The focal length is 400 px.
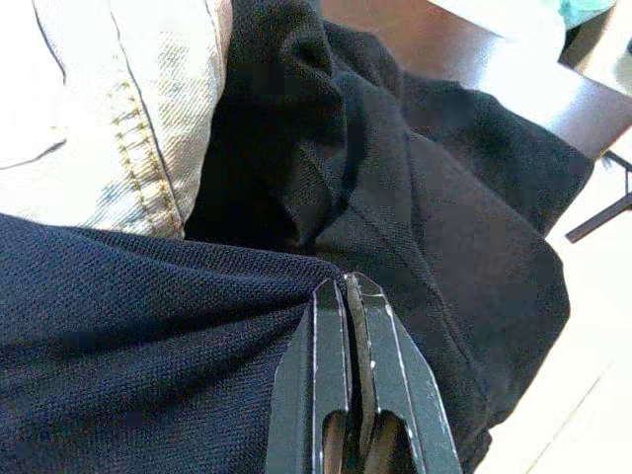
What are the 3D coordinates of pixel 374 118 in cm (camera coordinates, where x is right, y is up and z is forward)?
(2.1, 4.8, 16.2)

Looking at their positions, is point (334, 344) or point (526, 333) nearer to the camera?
point (334, 344)

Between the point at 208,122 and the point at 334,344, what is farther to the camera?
the point at 208,122

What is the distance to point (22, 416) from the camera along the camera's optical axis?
0.277 feet

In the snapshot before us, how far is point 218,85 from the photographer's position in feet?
0.342

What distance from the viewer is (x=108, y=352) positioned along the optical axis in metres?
0.090

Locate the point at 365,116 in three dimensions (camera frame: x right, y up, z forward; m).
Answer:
(0.018, 0.048, 0.161)

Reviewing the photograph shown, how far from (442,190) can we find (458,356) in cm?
6.6

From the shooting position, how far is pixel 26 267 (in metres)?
0.084

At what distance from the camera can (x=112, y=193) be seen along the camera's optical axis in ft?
0.315

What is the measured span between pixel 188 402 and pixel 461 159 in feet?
0.503

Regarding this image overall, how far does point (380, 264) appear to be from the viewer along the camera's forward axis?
0.425 feet

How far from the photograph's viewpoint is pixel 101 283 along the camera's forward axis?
8.5cm

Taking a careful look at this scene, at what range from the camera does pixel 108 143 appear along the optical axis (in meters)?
0.094

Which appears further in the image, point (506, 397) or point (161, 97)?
point (506, 397)

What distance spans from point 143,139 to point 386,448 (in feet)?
0.275

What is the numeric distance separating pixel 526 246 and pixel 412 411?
4.36 inches
